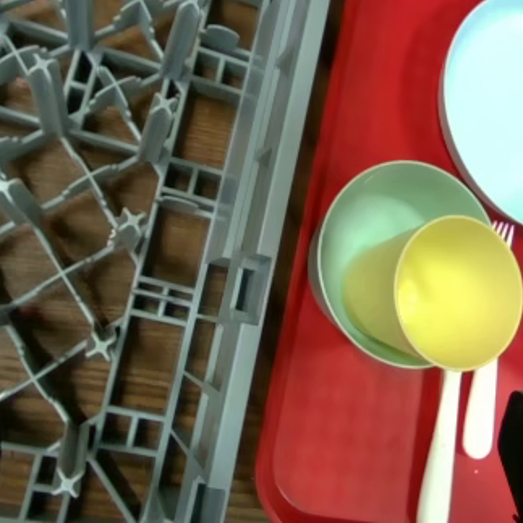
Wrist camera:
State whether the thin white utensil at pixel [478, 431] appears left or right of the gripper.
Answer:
Right.
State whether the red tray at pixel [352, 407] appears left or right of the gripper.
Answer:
Right.
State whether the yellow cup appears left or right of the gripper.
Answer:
Right.
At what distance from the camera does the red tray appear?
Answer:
33 centimetres.
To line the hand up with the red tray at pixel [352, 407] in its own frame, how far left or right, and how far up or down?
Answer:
Right: 6 centimetres; down: 17 centimetres.
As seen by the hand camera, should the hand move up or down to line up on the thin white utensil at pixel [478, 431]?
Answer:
Down.
